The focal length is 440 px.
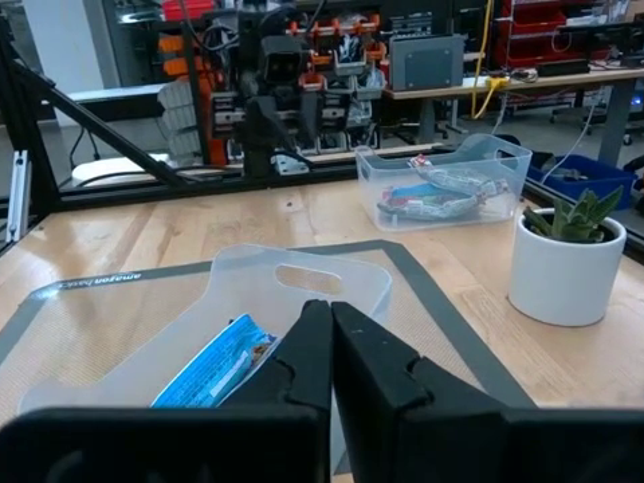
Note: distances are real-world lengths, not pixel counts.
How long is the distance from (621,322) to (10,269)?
650 millimetres

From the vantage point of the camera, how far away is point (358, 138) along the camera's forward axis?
263.4cm

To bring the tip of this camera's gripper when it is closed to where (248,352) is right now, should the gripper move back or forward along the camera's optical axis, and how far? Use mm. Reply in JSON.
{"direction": "forward", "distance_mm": 213}

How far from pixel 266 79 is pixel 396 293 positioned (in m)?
0.308

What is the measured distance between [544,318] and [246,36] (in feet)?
1.523

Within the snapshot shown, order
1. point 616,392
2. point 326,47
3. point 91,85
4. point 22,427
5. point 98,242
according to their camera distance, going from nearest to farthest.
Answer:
point 22,427
point 616,392
point 98,242
point 326,47
point 91,85

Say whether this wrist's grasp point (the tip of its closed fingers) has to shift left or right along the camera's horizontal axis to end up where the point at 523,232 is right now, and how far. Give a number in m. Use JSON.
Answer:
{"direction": "right", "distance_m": 0.157}

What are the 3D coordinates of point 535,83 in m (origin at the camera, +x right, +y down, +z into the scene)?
(1.192, -0.883, 2.538)

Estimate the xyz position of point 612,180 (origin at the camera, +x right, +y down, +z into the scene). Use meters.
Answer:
(1.721, -0.363, 2.724)

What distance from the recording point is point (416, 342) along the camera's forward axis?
0.351m

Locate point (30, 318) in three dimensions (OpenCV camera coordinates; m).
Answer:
(-0.292, 0.077, 0.411)

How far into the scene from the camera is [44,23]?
434.6cm

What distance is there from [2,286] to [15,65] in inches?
13.81

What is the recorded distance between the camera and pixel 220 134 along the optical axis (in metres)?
0.548

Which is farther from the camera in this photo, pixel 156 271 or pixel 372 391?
pixel 156 271

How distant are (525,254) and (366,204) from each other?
0.859ft

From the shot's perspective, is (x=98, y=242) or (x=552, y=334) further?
(x=98, y=242)

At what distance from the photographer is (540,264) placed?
355 mm

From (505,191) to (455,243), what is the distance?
0.361 feet

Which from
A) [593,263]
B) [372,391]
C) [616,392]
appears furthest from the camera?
[593,263]

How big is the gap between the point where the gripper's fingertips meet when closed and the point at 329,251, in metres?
0.401

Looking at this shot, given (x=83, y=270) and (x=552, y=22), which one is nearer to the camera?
(x=83, y=270)

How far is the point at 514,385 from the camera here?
0.304 m

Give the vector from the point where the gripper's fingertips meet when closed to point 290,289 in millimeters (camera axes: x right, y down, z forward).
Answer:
(-27, 17, 225)

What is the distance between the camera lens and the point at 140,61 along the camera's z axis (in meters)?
4.731

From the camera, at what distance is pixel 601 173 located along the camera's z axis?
2.818 metres

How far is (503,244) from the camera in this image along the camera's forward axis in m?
0.502
